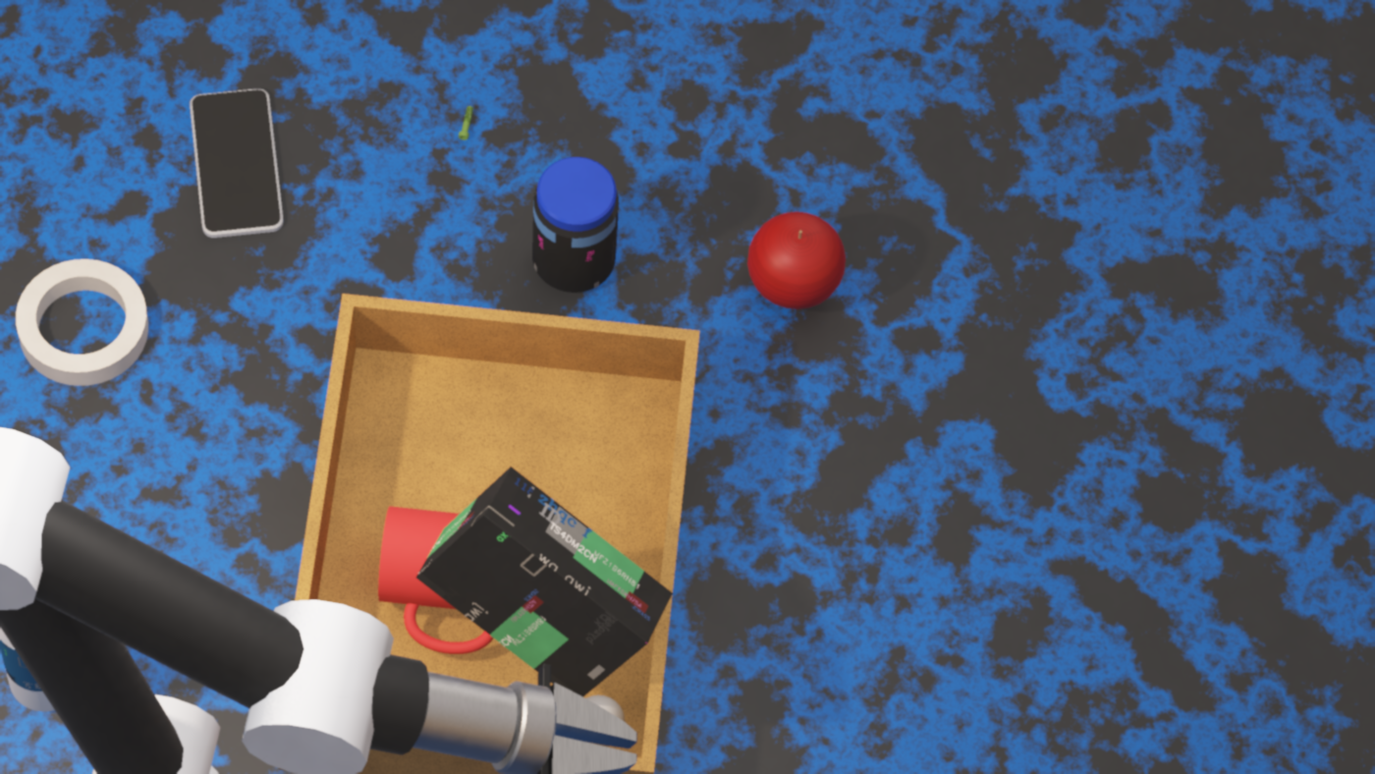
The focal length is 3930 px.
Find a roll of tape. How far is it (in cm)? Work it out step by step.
Pixel: (76, 281)
Edge pixels: (19, 335), (145, 309)
Span in pixels = √((145 - 19)² + (335 - 309)²) = 129 px
True span ≈ 10.7 cm
Distance from the camera = focal length × true span / span in pixels = 3930 × 10.7 / 129 = 326.0 cm
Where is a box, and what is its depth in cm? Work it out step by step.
Pixel: (544, 583)
Edge pixels: (456, 516), (632, 654)
Span in pixels = √((632 - 456)² + (654 - 516)²) = 224 px
True span ≈ 17.7 cm
Distance from the camera = focal length × true span / span in pixels = 3930 × 17.7 / 224 = 310.5 cm
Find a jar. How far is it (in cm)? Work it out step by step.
Pixel: (575, 225)
Edge pixels: (534, 223), (617, 226)
Span in pixels = √((617 - 534)² + (226 - 223)²) = 83 px
True span ≈ 7.0 cm
Distance from the camera = focal length × true span / span in pixels = 3930 × 7.0 / 83 = 331.4 cm
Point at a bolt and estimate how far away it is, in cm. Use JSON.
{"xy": [466, 124], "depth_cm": 344.6}
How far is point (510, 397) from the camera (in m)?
3.33
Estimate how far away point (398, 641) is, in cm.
321.3
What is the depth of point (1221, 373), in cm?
337.1
